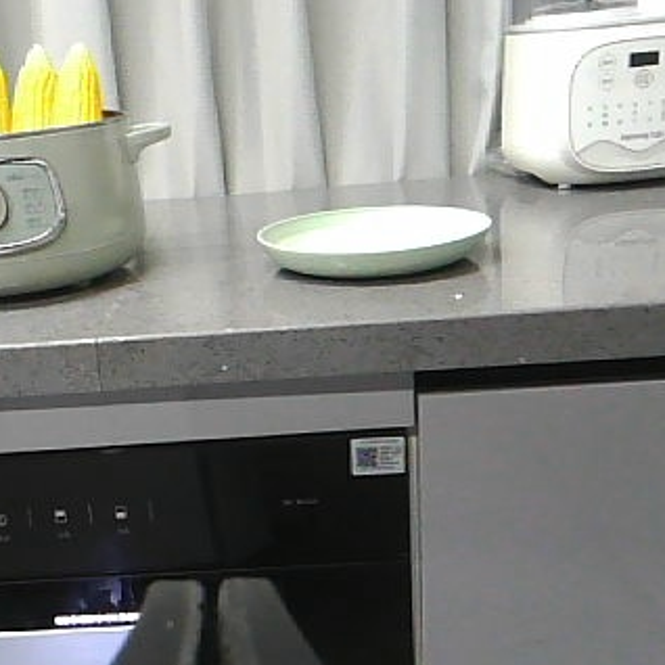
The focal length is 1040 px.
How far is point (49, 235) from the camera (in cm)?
82.8
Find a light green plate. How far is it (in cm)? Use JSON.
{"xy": [415, 243], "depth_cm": 83.2}
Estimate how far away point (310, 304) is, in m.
0.812
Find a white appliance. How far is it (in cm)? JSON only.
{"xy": [611, 34], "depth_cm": 106.8}
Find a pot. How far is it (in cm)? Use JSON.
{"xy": [15, 212], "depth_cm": 81.5}
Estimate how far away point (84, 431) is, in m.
0.802
